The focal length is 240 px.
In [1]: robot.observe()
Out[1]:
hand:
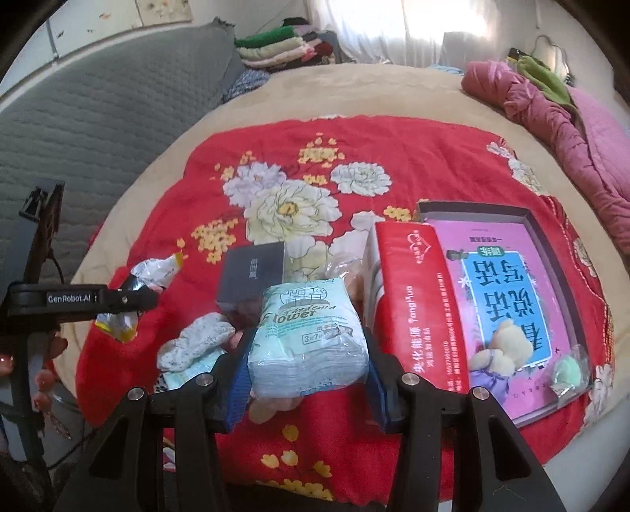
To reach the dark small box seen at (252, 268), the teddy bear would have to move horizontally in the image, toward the left.
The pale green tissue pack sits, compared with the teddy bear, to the left in the photo.
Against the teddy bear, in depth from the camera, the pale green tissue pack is closer.
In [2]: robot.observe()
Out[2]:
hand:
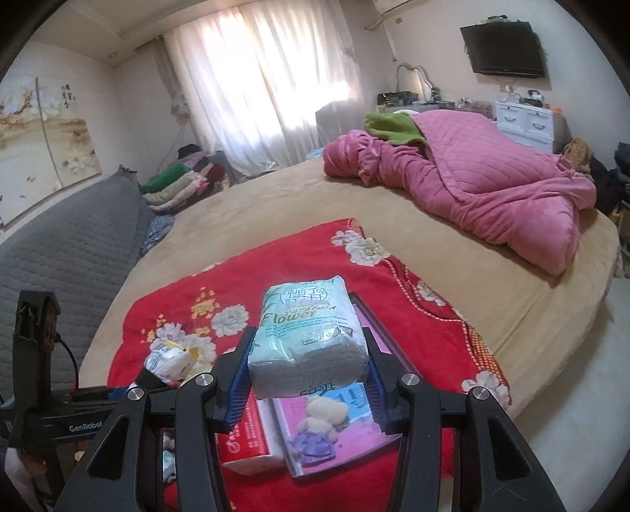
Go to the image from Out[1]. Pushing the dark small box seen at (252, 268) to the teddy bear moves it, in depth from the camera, closer
